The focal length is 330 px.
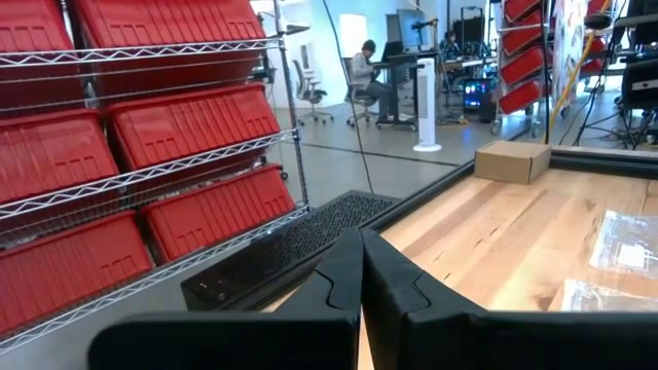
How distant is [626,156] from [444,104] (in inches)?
150.85

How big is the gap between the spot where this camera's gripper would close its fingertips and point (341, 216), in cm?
81.4

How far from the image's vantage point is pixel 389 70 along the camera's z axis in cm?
425.8

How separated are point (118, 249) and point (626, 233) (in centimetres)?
121.9

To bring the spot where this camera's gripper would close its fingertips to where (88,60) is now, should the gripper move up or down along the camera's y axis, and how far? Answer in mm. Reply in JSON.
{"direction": "up", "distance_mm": 338}

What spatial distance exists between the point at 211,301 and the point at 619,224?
0.66 metres

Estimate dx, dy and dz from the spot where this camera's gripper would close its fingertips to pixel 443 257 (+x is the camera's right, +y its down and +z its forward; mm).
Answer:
(131, 68, 308)

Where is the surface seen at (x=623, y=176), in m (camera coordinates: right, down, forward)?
(0.517, -0.021, 0.584)

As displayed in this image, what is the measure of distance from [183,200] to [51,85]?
0.49 meters

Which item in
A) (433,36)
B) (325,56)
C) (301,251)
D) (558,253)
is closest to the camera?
(558,253)

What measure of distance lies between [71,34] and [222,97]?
43.6 centimetres

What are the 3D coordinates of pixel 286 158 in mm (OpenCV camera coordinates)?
(-522, -338, 3854)

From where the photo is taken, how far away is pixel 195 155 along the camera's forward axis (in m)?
1.05

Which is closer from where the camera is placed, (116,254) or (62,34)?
(62,34)

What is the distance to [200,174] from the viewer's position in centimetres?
118.1

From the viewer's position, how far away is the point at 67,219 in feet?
3.17

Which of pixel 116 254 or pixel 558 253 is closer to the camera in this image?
pixel 558 253

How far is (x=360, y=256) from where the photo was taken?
8.1 centimetres

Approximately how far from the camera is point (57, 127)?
0.88m

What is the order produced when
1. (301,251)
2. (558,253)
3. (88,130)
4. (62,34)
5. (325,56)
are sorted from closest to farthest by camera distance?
(558,253), (301,251), (62,34), (88,130), (325,56)

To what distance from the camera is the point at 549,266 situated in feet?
1.23

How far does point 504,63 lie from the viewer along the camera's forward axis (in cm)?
340.2

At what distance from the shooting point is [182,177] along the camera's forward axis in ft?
3.69

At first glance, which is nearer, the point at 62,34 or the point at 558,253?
the point at 558,253

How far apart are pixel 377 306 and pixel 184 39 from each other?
3.664 feet

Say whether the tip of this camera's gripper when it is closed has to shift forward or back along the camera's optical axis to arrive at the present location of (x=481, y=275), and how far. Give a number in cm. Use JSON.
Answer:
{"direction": "forward", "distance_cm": 26.6}

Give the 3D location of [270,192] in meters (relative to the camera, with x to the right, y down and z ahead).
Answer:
(-0.251, 0.019, 1.379)
